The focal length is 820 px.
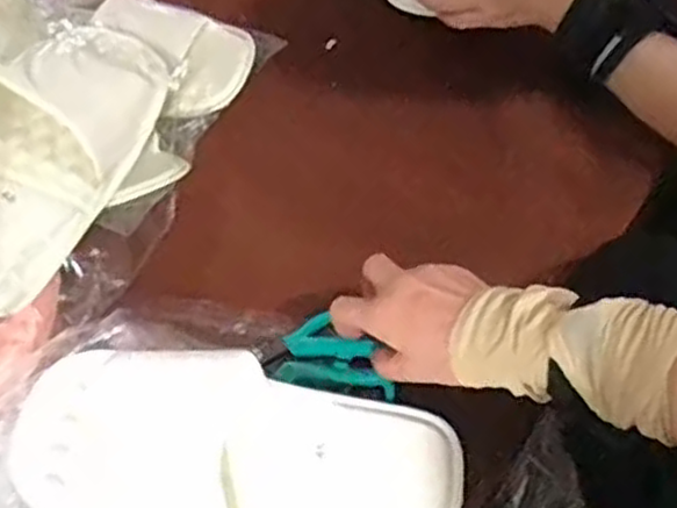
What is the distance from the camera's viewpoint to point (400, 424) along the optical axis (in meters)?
0.529

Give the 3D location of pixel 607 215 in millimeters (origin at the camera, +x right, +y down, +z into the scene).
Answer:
(212, -30, 632)

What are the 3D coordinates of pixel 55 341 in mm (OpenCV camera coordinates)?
(-184, 57, 559)

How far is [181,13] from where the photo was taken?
754 millimetres

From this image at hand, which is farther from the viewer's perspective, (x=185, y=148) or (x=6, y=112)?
(x=185, y=148)

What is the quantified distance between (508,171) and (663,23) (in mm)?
182

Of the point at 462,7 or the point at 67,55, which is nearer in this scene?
the point at 67,55

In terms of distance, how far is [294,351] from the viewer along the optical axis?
581 millimetres

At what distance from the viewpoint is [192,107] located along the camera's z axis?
0.721 metres

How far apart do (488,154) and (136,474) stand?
1.229 feet

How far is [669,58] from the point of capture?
0.629 m

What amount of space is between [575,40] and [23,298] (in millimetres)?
484

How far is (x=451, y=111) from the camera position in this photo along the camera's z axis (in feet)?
2.318

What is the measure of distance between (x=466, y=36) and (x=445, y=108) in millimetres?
82

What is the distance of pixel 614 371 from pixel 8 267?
14.77 inches

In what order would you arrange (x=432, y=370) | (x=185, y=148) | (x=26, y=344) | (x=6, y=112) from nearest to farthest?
(x=432, y=370)
(x=26, y=344)
(x=6, y=112)
(x=185, y=148)

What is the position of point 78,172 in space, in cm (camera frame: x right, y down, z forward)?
(-18.5, -5.8, 60.8)

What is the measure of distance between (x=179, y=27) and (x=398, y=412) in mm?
409

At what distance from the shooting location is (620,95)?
2.209 ft

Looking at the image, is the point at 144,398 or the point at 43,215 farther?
the point at 43,215

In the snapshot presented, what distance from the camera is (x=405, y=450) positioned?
0.524m

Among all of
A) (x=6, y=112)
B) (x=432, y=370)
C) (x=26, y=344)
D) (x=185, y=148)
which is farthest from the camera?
(x=185, y=148)

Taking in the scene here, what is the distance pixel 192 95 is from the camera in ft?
2.369
